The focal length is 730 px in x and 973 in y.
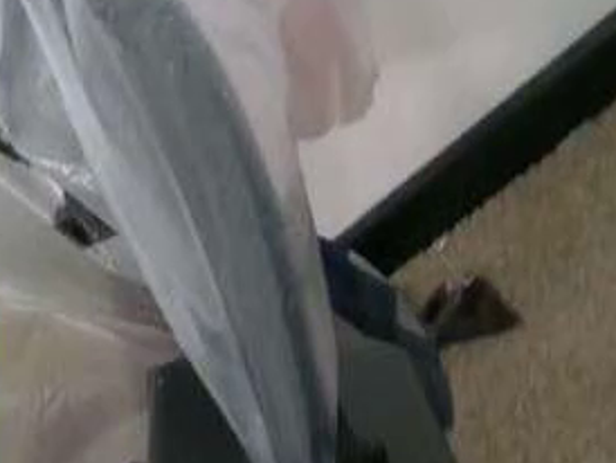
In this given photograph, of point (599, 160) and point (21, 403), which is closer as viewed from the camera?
point (21, 403)

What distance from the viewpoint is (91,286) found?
13.4 centimetres

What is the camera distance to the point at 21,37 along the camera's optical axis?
11.4cm

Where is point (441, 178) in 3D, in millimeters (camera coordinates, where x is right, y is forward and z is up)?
(90, 534, 26)

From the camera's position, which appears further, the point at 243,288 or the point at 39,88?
the point at 39,88

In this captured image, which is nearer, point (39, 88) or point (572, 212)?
point (39, 88)

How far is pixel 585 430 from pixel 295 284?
395 mm

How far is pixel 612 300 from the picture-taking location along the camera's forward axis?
1.570 feet

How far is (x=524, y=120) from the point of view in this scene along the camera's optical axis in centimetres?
52.6

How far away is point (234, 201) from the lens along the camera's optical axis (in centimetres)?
9.8

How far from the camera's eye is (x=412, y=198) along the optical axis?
53.8 centimetres

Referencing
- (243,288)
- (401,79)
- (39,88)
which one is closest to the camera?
(243,288)

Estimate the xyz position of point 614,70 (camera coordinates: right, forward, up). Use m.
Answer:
(0.196, 0.524, 0.076)

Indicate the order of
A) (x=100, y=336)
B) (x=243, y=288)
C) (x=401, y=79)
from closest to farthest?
(x=243, y=288) < (x=100, y=336) < (x=401, y=79)

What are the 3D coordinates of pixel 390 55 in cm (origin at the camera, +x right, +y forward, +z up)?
(4.9, 48.2, 8.1)

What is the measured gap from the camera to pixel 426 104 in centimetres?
50.8

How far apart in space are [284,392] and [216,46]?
38 mm

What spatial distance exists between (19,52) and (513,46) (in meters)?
0.430

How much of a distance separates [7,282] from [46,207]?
1.5cm

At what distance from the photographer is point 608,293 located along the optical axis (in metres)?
0.481

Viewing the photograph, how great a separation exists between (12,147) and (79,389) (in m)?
0.038

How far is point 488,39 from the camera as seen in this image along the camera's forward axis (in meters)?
0.495

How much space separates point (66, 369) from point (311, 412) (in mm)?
63
